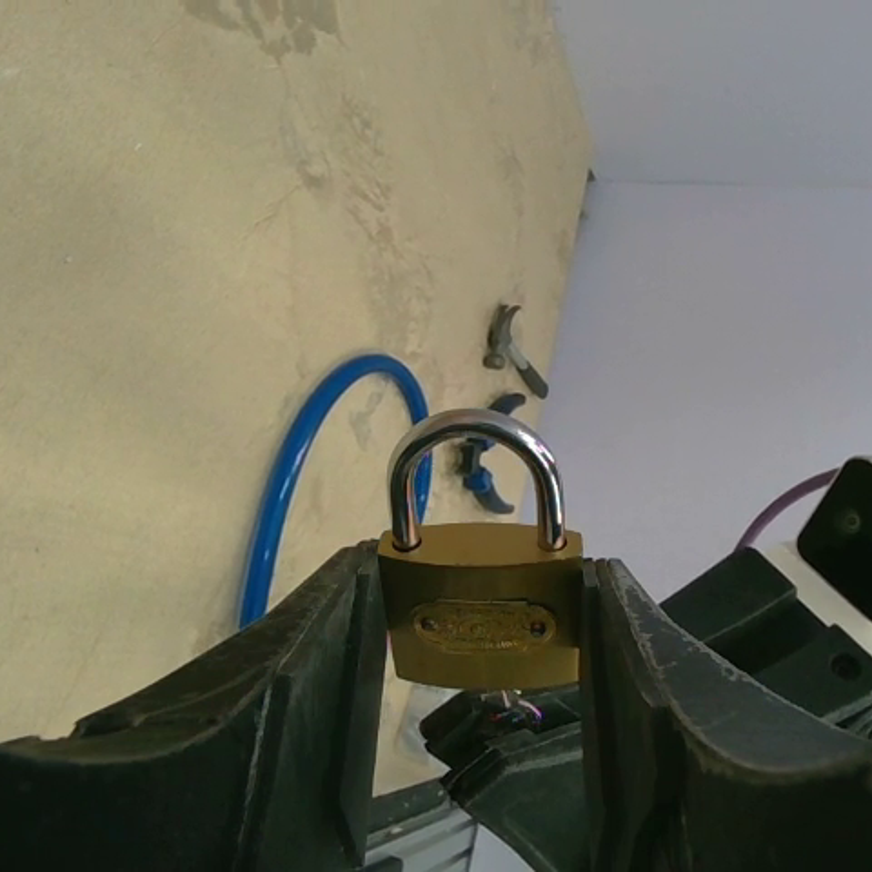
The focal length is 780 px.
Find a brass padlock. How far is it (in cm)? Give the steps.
Location: (480, 580)
Edge pixels: (479, 409), (479, 687)
Size in pixels = 687 − 409 = 278 px
True size ≈ 4.9 cm
Depth = focal length × true size ÷ size in pixels = 780 × 4.9 ÷ 278 = 13.7 cm
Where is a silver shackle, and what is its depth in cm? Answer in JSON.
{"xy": [465, 422], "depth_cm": 12.7}
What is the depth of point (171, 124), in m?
0.32
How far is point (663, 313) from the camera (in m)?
0.91
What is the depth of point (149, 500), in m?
0.34
